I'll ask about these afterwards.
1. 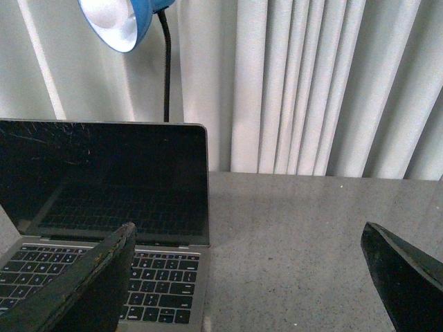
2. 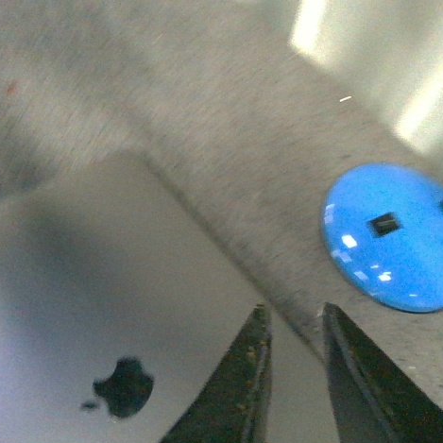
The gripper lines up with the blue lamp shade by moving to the right.
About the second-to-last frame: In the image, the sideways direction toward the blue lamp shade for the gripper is left.
